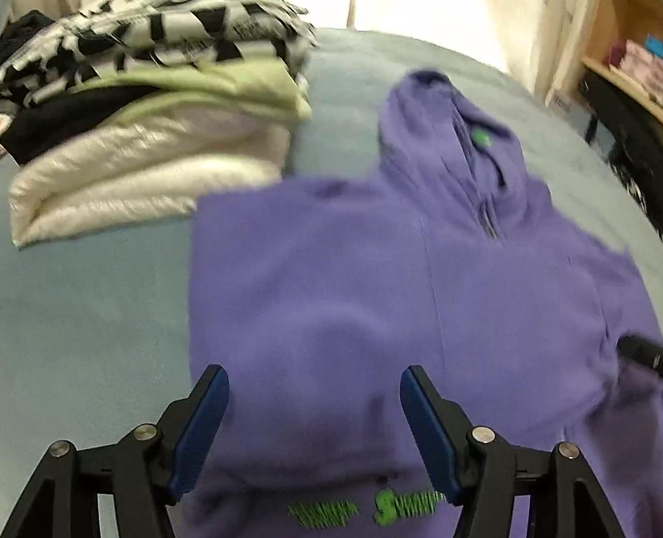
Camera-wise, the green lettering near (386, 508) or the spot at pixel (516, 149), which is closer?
The green lettering near (386, 508).
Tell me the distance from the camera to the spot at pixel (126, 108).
17.5 cm.
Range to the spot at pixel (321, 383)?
14.2 cm.
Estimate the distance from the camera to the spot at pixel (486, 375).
16.0 cm.
